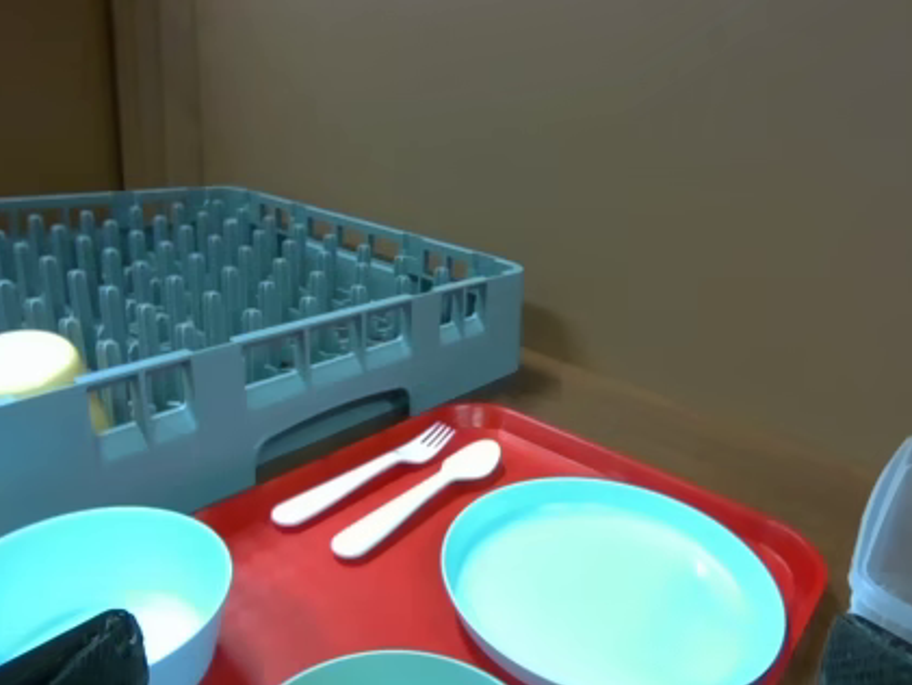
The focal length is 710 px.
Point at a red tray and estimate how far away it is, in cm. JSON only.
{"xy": [319, 608], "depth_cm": 36.4}
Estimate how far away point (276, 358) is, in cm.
46.7
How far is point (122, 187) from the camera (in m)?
0.963
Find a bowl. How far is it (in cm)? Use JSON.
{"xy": [135, 560], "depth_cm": 34.4}
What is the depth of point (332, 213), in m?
0.799
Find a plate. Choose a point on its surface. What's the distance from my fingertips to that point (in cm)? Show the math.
Where the fingertips would meet: pixel (481, 646), depth ≈ 9.5 cm
Plate: pixel (616, 599), depth ≈ 38.6 cm
Ahead = object depth - fingertip depth = 38.6 - 9.5 = 29.1 cm
Right of the fingertips ≈ 7.4 cm
Down from the fingertips ≈ 8.1 cm
Straight-line distance = sqrt(ahead^2 + right^2 + down^2) = sqrt(29.1^2 + 7.4^2 + 8.1^2) = 31.1 cm
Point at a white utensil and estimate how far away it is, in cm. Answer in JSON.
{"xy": [473, 462], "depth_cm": 49.6}
